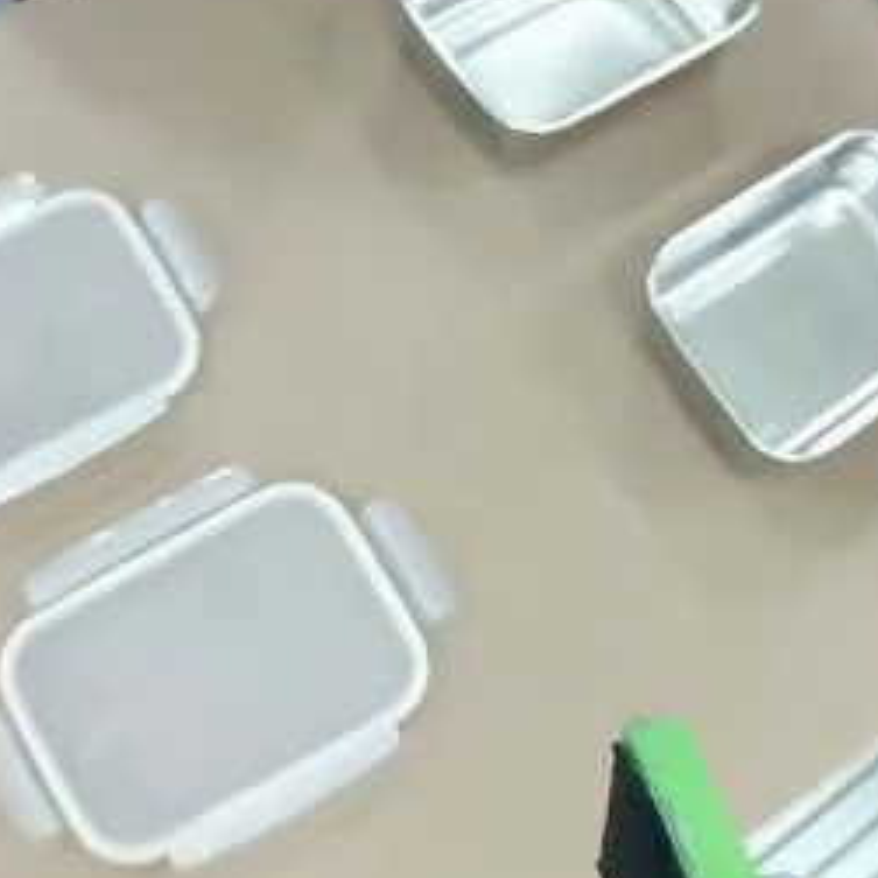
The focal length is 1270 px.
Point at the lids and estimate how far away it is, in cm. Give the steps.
Pixel: (211, 655)
Opposite edges: (132, 521), (291, 813)
Size in pixels = √((291 − 132)² + (813 − 521)²) = 332 px
Real size ≈ 16.0 cm
Depth = focal length × real size ÷ size in pixels = 1270 × 16.0 ÷ 332 = 61.2 cm
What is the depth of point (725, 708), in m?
0.59
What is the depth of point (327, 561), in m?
0.61
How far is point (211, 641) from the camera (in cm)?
60.0
